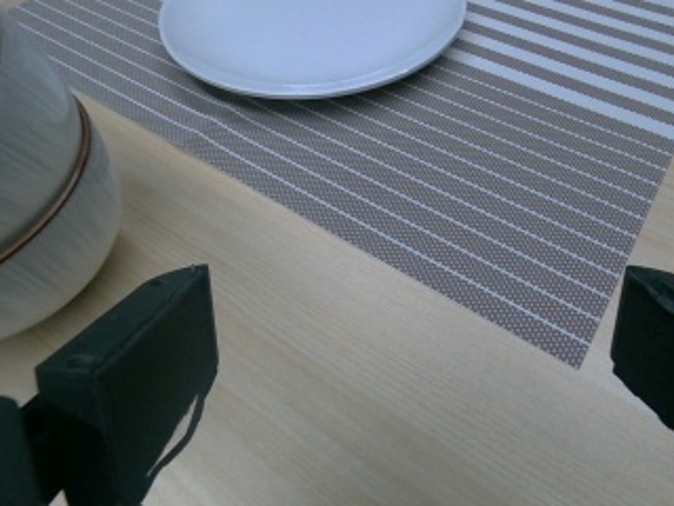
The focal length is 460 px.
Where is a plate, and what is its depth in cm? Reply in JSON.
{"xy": [308, 41], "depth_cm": 29.6}
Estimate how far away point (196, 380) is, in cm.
8.3
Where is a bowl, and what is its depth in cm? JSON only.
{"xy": [1, 180], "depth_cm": 13.1}
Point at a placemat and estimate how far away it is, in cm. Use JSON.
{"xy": [517, 159], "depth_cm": 24.3}
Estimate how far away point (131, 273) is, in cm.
21.0
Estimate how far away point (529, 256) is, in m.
0.210
